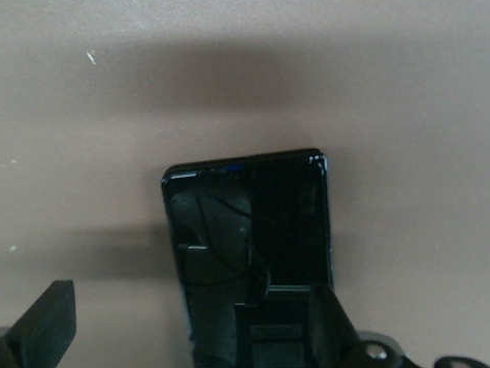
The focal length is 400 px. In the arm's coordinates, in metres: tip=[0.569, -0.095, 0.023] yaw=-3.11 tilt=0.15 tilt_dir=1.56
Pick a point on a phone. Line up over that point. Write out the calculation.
Phone: pixel (248, 217)
Spot straight below the gripper: (198, 270)
Error right in the image ≈ 0.022 m
Error up in the image ≈ 0.025 m
Image right, in the arm's axes = (cos(yaw), sin(yaw)) = (cos(-3.11), sin(-3.11)) = (-1.000, -0.032)
Image up, in the arm's axes = (-sin(yaw), cos(yaw)) = (0.032, -1.000)
Move = error right × image right + error up × image up = 0.022 × (-1.000, -0.032) + 0.025 × (0.032, -1.000) = (-0.021, -0.026) m
Goal = tip + move = (0.569, -0.095) + (-0.021, -0.026) = (0.548, -0.121) m
Length of the move = √((-0.021)² + (-0.026)²) = 0.033 m
Lined up already (within 0.02 m)? 0.033 ≥ 0.02, so no
